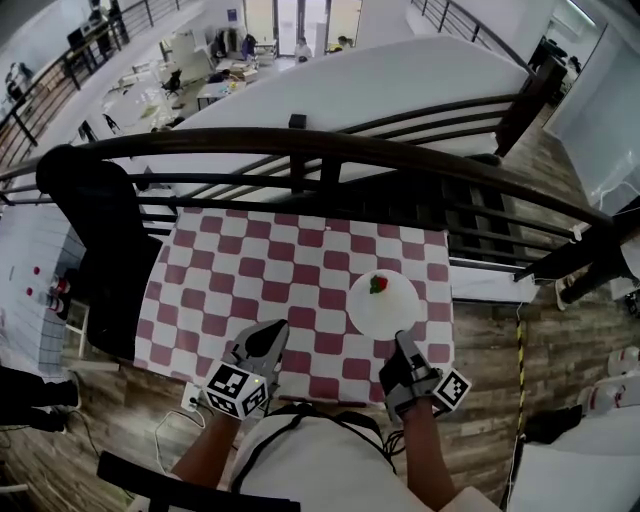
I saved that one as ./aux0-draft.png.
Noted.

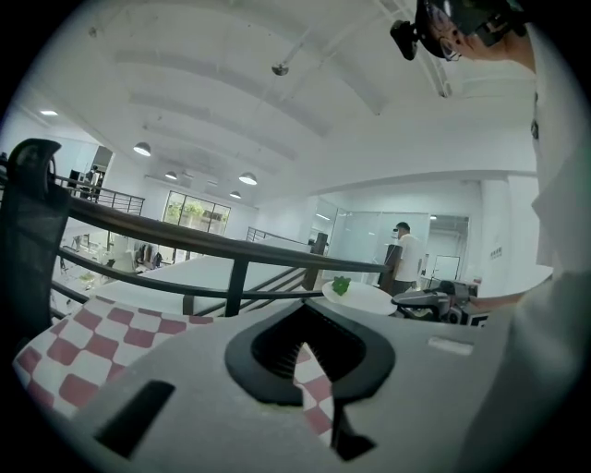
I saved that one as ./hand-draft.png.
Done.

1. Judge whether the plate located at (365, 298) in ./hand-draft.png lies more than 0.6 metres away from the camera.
no
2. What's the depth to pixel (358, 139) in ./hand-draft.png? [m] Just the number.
2.26
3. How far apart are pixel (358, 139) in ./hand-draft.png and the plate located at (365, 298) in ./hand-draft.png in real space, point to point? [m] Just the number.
2.98
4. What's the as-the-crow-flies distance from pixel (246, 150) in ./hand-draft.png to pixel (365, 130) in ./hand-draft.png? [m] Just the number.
3.74
